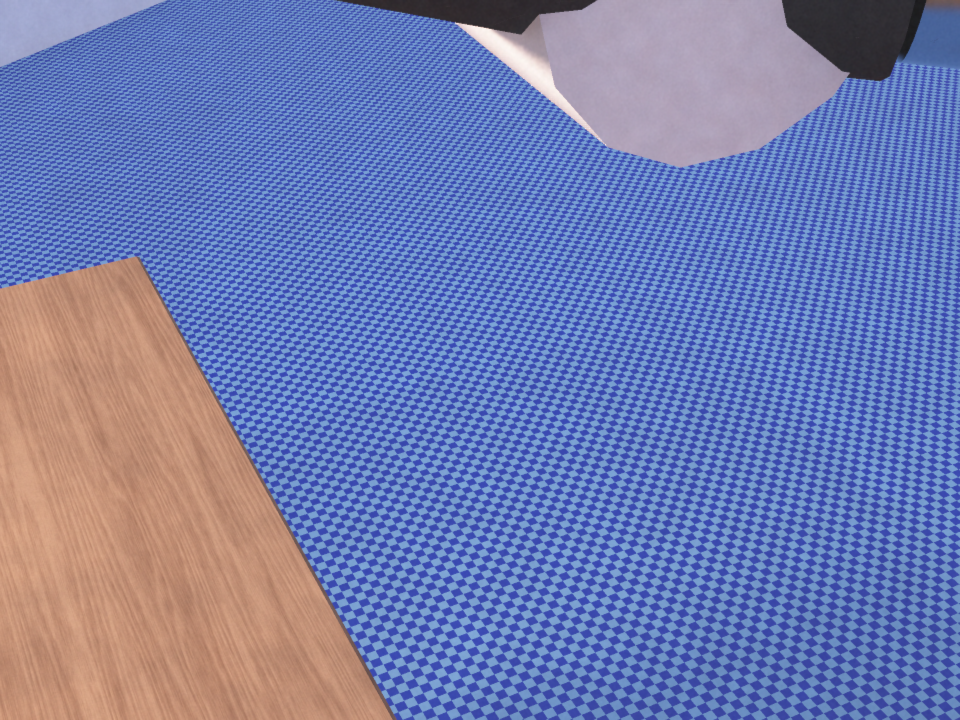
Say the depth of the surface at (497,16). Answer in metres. 0.26 m.
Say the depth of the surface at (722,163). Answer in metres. 2.93 m.
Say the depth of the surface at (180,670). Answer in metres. 0.49 m.
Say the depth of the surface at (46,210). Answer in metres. 2.78 m.
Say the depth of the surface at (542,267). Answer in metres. 2.56 m.
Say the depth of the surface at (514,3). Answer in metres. 0.25 m.
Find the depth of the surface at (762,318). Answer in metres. 2.40 m.
